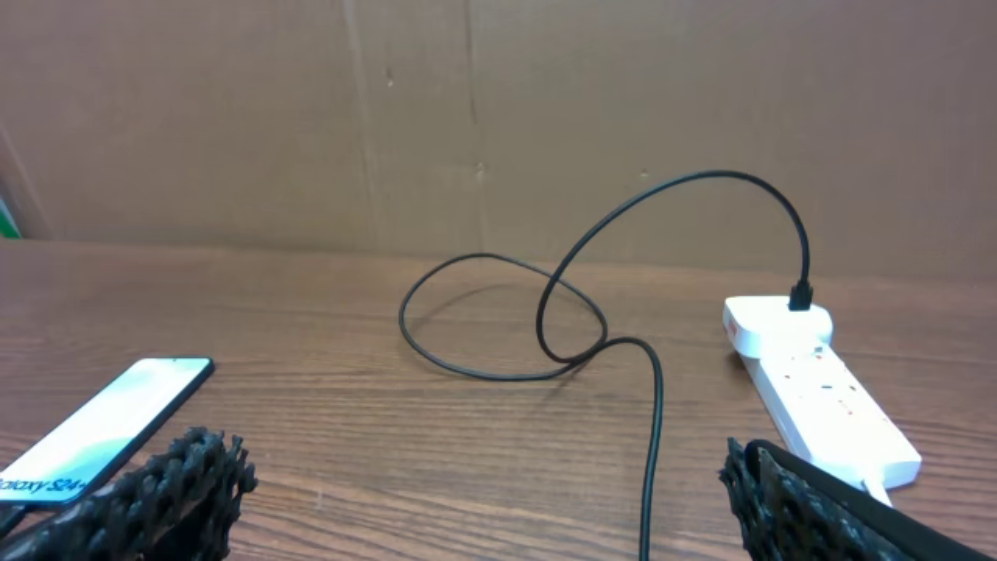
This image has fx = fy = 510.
From the fingertips, how far forward (along the gripper axis) is the phone? approximately 7.7 inches
What's the horizontal offset of the phone from the tool tip in this view? 11.5 inches left
